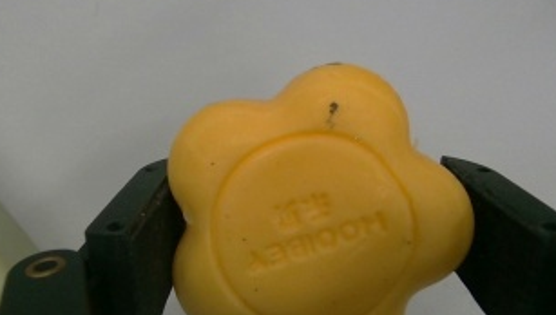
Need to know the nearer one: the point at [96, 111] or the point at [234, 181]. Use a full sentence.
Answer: Of the point at [96, 111] and the point at [234, 181], the camera is closer to the point at [234, 181].
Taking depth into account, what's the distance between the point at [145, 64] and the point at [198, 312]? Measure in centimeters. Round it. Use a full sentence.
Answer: Measured in 3D, the distance from the point at [145, 64] to the point at [198, 312] is 14 centimetres.
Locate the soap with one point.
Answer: [319, 219]
